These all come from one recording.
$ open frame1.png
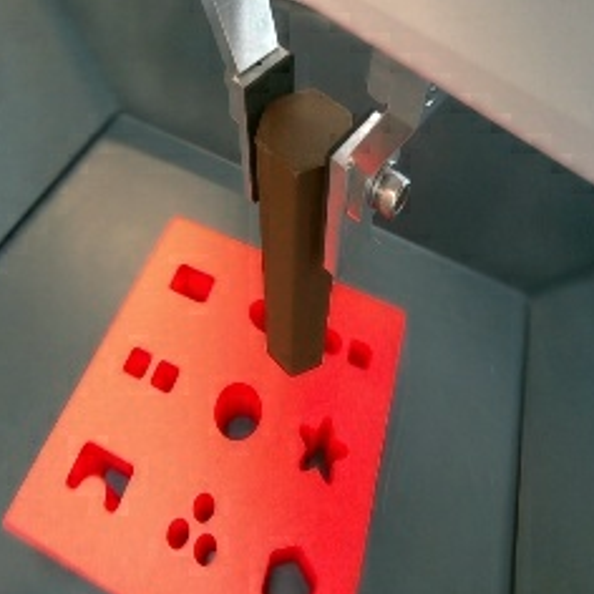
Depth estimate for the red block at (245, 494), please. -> Looking through the camera, the red block at (245, 494) is about 27.0 cm away.
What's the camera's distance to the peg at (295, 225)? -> The distance between the lens and the peg at (295, 225) is 13.0 cm.
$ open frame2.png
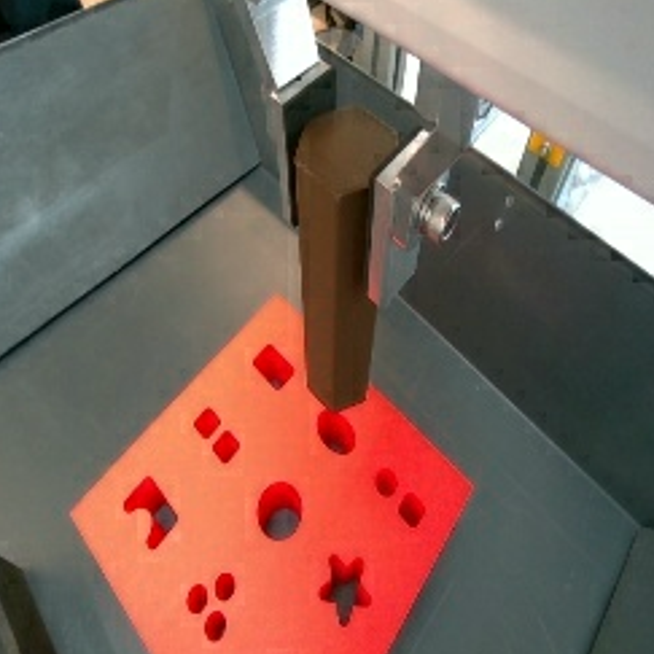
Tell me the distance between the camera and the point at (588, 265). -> The z-distance from the camera to the point at (588, 265) is 31.4 cm.
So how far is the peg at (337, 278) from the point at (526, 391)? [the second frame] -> Measured point to point, the peg at (337, 278) and the point at (526, 391) are 34.2 cm apart.
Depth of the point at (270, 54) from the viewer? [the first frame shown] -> The depth of the point at (270, 54) is 13.1 cm.
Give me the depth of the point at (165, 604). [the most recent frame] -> The camera is separated from the point at (165, 604) by 29.7 cm.
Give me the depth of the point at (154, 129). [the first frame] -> The distance between the lens and the point at (154, 129) is 50.6 cm.
